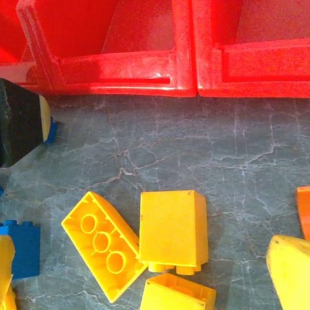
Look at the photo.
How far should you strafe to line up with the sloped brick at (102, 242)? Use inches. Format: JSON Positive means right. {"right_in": -1.0}
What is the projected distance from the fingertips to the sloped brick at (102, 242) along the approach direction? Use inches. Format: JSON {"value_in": 2.1}
